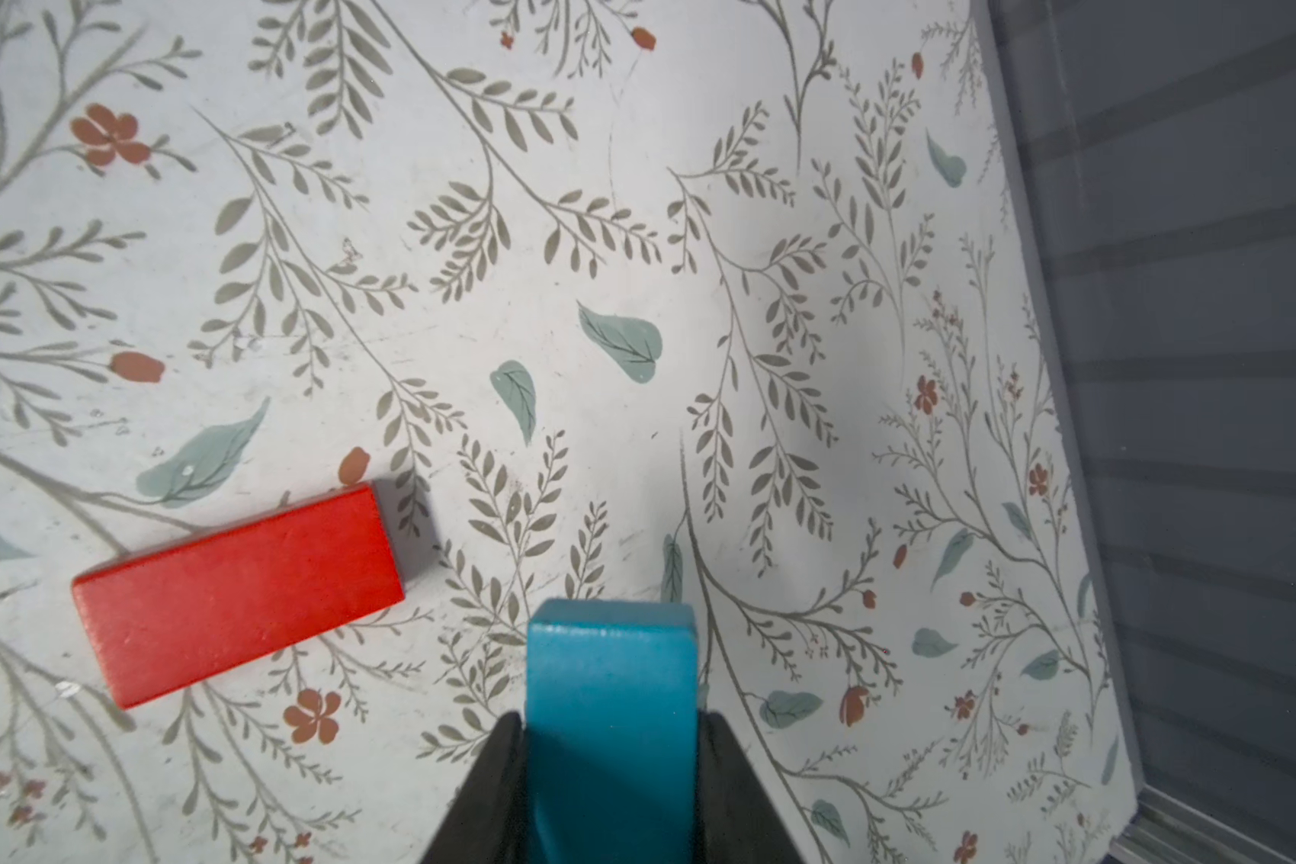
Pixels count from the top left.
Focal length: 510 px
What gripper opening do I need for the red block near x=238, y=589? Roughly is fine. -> 3 centimetres.
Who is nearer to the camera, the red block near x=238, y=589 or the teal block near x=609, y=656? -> The teal block.
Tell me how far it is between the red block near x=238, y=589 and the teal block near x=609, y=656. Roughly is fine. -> 9 centimetres.
